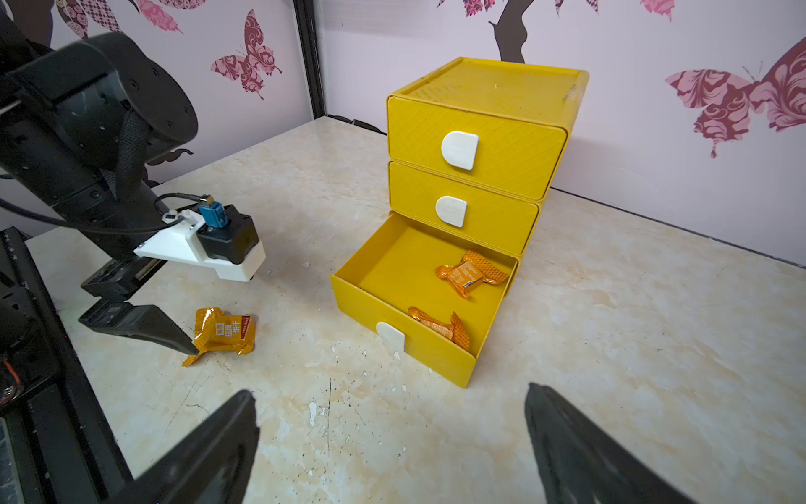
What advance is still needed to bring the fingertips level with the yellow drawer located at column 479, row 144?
243 mm in the pointing direction.

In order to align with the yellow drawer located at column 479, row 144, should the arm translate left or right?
I'm going with right.

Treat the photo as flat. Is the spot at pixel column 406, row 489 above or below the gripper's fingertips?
In the photo, the spot at pixel column 406, row 489 is below the gripper's fingertips.

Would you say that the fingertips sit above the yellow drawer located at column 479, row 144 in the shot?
No.

